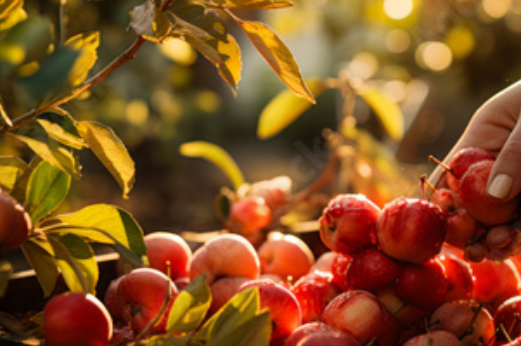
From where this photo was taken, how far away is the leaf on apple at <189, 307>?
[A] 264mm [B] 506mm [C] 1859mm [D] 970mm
B
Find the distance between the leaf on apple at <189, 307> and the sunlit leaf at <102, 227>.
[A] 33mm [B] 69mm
B
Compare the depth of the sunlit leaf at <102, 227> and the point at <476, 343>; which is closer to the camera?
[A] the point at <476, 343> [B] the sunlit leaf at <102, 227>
B
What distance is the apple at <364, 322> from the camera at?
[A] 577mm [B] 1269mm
A
